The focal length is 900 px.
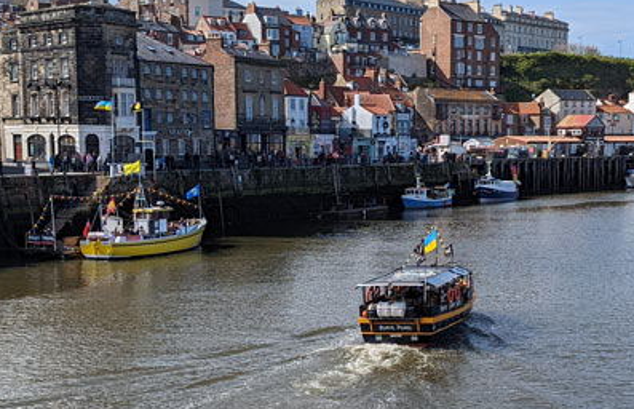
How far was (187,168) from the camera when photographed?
6381 centimetres

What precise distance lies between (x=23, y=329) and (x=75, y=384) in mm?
7569

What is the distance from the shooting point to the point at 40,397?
963 inches

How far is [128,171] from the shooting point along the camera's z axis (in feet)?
163

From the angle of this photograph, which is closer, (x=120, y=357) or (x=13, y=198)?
(x=120, y=357)

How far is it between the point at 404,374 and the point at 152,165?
4771 cm

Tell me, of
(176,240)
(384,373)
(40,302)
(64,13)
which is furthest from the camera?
(64,13)

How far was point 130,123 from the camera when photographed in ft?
241

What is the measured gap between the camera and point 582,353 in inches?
1053

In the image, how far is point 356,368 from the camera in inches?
1016

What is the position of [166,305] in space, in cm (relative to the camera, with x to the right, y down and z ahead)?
(-549, 372, 3546)

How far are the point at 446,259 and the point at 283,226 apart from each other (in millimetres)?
20643

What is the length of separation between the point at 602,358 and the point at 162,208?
29.7 m

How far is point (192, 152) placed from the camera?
79694mm

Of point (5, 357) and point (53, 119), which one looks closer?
point (5, 357)

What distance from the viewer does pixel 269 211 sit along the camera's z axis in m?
65.7

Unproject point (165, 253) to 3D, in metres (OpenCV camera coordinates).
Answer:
(-7.70, 2.43, 48.84)

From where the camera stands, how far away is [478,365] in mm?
25896

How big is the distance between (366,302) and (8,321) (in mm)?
13256

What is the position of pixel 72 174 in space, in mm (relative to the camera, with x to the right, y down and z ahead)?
(-14095, -1852, 55448)

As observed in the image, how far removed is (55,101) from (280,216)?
20062 mm

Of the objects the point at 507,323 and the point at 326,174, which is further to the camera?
the point at 326,174

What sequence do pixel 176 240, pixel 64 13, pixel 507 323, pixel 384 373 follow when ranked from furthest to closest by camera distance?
pixel 64 13 > pixel 176 240 > pixel 507 323 > pixel 384 373
